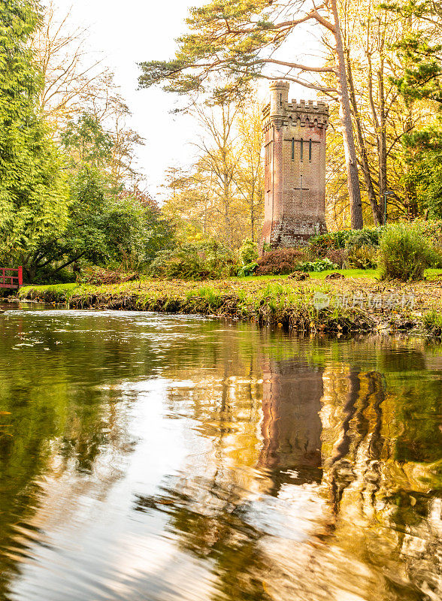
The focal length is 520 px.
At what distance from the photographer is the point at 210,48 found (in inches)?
853

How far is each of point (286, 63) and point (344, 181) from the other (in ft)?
33.9

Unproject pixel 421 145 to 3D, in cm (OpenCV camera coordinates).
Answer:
(790, -612, 2042)

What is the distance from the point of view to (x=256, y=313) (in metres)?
11.5

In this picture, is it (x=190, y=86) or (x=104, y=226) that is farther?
(x=104, y=226)

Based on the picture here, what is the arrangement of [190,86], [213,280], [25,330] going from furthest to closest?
[190,86] > [213,280] > [25,330]

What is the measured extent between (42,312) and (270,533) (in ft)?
44.6

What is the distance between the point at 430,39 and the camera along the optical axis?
1888 centimetres

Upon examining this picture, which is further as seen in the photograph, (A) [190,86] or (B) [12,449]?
(A) [190,86]

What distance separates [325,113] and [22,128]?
15.1 m

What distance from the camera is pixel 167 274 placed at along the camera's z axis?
21.2 metres

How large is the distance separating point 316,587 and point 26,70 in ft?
86.2

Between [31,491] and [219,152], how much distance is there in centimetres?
3561

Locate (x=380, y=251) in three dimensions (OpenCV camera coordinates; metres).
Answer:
(4.15, -1.28, 13.45)

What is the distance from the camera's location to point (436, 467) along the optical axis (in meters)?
2.31

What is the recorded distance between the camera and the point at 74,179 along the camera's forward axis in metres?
28.7

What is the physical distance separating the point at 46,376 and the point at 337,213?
36505mm

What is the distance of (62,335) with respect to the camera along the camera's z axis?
27.9 feet

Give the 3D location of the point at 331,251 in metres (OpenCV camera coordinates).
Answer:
(4.53, -2.01, 21.14)

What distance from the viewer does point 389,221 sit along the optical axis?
33.2m

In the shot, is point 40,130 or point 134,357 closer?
point 134,357

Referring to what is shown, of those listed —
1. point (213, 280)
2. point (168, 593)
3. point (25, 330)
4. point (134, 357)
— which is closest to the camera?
point (168, 593)

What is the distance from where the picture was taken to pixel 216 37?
22172mm
